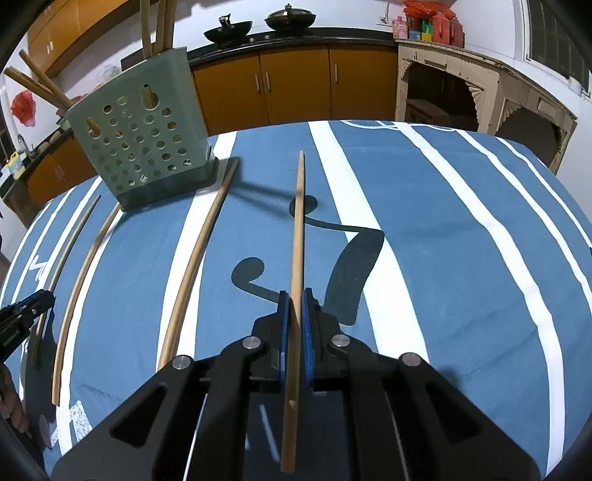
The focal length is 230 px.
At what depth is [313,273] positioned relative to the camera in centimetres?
14.4

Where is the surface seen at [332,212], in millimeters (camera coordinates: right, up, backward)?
(29, 22, -180)

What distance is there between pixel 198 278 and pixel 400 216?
16.2cm

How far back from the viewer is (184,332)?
12.3cm

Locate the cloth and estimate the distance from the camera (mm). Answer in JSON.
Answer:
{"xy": [463, 241], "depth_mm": 149}

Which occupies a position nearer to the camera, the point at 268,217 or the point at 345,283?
the point at 345,283

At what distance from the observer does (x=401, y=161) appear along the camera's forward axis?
0.225 metres

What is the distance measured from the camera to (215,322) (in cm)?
12.7

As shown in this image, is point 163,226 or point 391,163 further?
point 391,163

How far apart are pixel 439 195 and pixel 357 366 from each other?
190 millimetres

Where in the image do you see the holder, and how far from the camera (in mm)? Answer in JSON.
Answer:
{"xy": [148, 141], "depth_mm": 166}

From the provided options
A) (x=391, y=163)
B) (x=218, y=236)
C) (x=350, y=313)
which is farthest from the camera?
(x=391, y=163)

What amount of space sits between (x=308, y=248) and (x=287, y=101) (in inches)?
50.48

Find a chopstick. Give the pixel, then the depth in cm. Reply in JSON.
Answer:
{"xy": [298, 229], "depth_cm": 16.8}

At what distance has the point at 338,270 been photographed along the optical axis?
0.144m

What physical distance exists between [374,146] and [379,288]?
190 mm

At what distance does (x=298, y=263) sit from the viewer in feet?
0.482

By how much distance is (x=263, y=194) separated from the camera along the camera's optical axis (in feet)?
0.664

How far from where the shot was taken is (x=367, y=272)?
141 mm

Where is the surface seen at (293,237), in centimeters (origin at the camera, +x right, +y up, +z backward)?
(-0.1, 0.2, -16.4)
